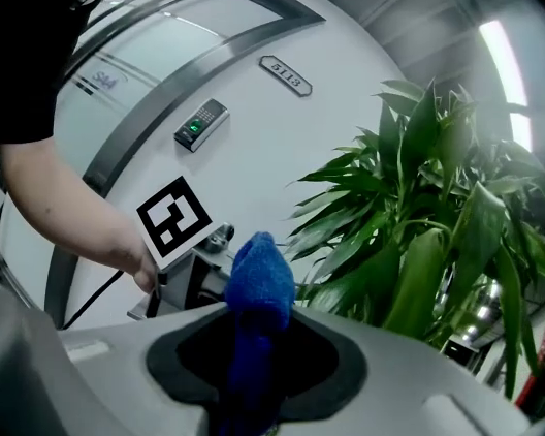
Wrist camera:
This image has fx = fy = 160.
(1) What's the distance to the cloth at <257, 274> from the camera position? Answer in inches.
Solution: About 3.3 in from the camera.
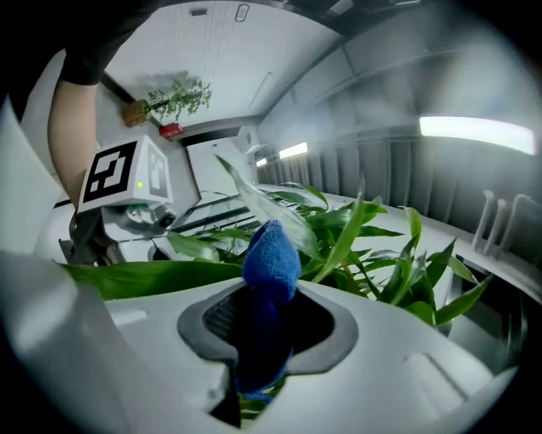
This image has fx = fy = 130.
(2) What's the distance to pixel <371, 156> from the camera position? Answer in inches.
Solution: About 59.3 in from the camera.
